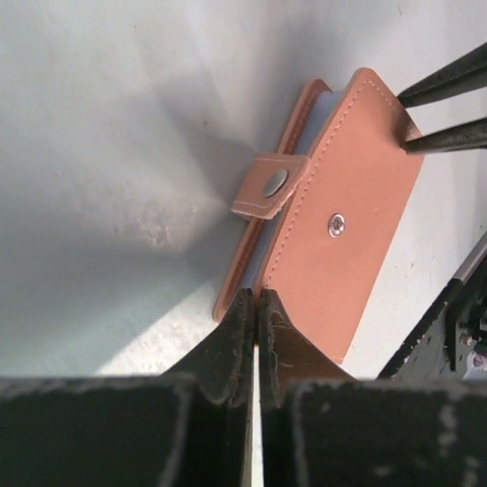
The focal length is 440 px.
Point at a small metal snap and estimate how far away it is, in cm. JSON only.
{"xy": [276, 182], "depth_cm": 14.6}
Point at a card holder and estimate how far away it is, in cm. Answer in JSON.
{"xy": [324, 197], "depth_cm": 15.4}
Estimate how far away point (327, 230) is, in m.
0.160
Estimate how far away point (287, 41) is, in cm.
16.3
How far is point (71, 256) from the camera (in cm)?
12.1
